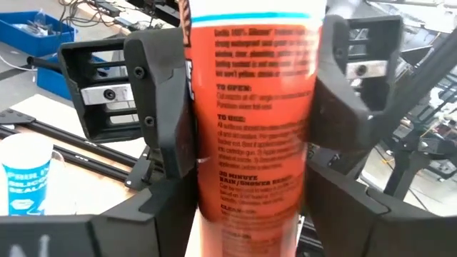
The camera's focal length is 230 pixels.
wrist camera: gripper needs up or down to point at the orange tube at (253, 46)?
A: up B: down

A

